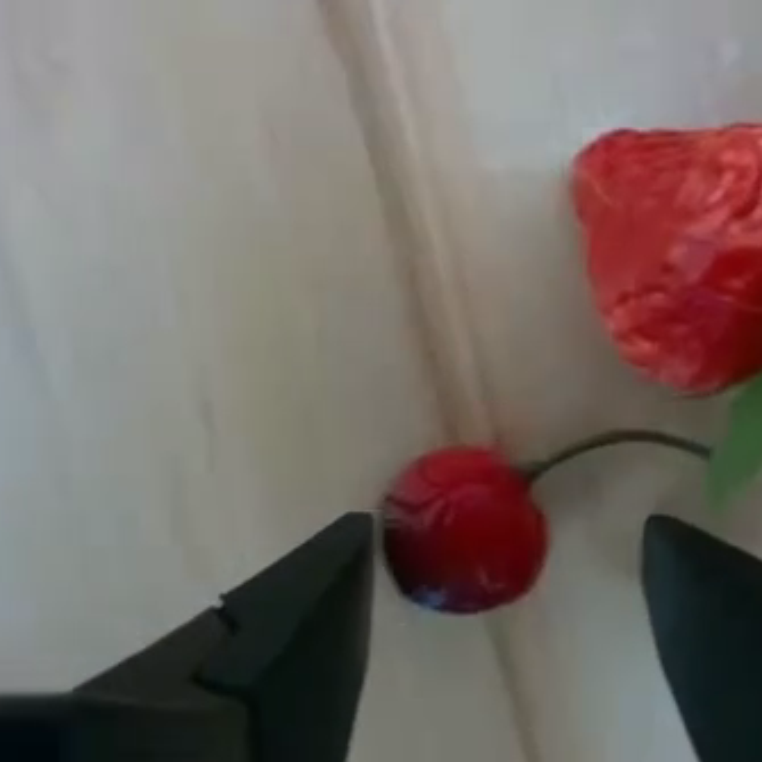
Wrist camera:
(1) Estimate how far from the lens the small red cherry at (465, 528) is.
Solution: 92mm
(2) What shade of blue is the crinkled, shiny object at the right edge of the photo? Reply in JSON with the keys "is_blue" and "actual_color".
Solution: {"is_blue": false, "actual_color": "red"}
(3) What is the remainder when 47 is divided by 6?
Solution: The remainder is 5
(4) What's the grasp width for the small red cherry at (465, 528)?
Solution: 21mm
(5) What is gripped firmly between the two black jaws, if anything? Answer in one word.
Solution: Nothing
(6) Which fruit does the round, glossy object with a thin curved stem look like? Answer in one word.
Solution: Cherry
